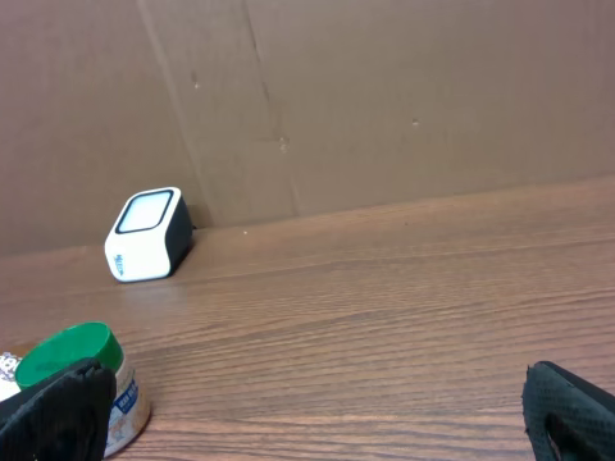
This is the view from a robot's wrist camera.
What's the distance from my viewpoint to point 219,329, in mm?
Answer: 439mm
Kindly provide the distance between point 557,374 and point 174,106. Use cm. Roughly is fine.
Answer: 63cm
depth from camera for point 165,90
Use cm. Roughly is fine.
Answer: 61cm
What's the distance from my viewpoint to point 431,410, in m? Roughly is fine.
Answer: 0.29m
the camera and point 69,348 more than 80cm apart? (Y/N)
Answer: N
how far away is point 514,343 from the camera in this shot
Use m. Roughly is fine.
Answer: 0.33m
